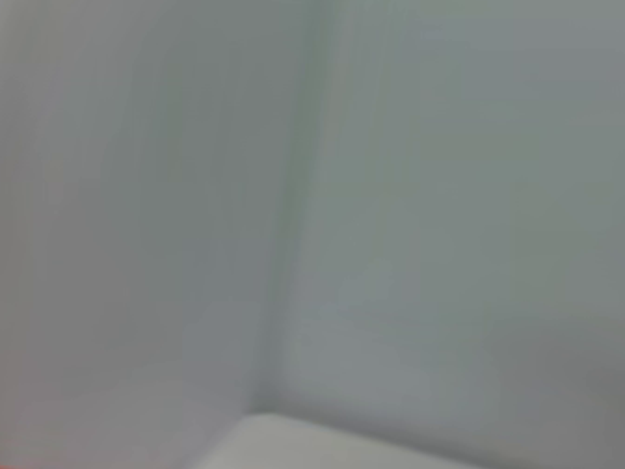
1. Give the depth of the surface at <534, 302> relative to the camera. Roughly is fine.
I'd say 85cm.
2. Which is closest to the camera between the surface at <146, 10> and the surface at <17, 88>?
The surface at <17, 88> is closer.
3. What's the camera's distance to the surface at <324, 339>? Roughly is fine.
Somewhere near 91cm.
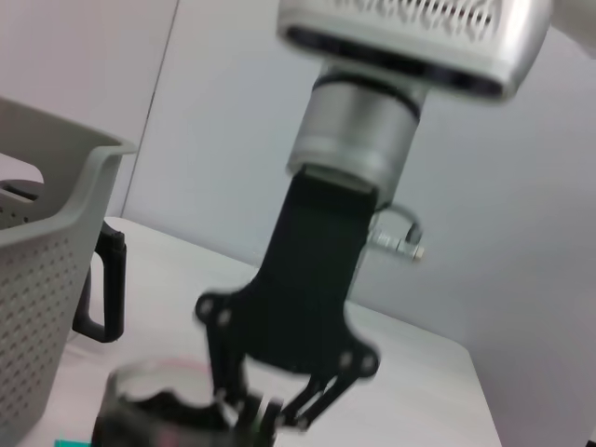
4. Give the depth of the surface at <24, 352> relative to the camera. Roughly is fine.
I'd say 30cm.
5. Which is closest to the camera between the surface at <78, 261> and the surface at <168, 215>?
The surface at <78, 261> is closer.
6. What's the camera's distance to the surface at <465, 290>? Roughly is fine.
Somewhere near 83cm.
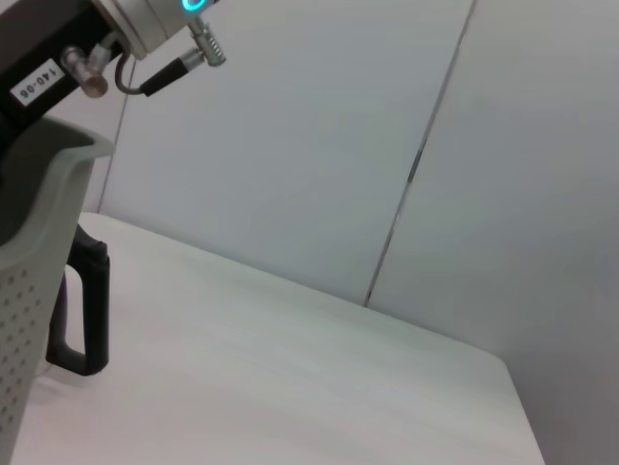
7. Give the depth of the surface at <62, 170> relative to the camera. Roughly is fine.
I'd say 26cm.
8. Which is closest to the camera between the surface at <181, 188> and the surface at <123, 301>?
The surface at <123, 301> is closer.
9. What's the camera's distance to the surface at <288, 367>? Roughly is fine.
Somewhere near 58cm.
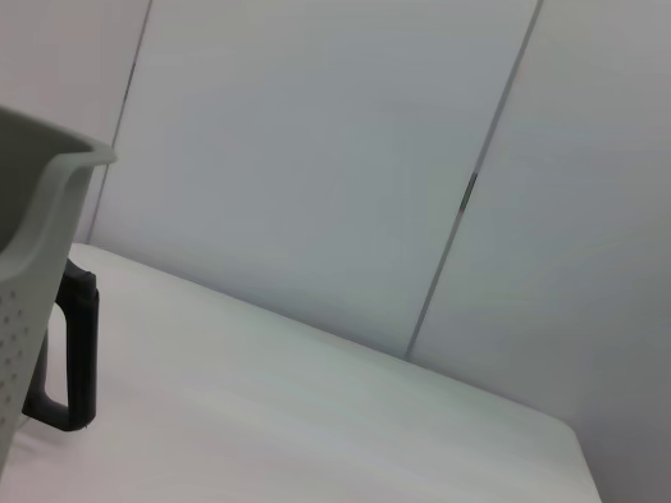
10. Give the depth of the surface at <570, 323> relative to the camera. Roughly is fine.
I'd say 81cm.
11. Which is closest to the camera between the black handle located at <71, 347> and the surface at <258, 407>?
The black handle located at <71, 347> is closer.
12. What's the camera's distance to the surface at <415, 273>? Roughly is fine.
Somewhere near 83cm.
